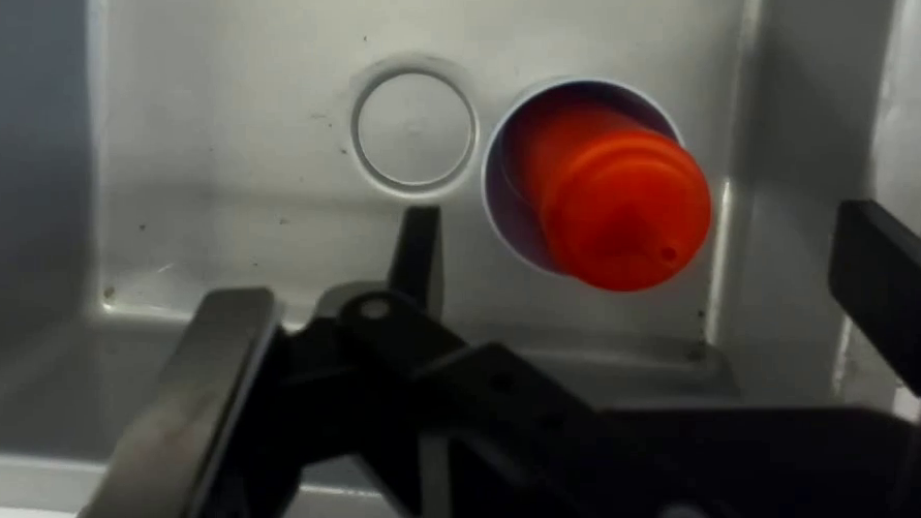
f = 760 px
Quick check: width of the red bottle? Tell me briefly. For the red bottle, the width is 0.033 m.
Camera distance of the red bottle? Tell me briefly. From the viewpoint of this photo, the red bottle is 0.149 m away.
